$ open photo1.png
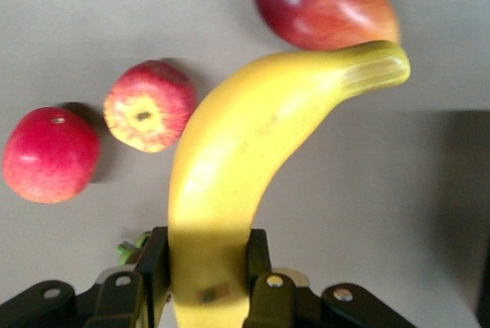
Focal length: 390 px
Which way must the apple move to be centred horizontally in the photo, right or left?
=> right
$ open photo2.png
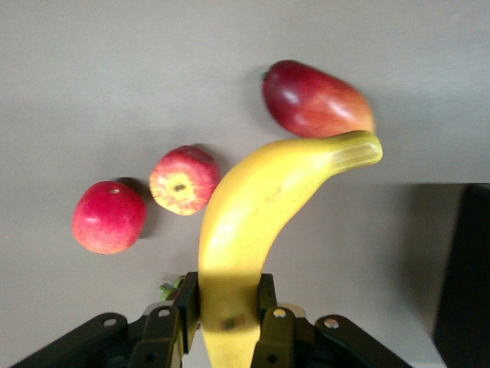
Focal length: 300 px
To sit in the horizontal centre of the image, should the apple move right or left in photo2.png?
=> right
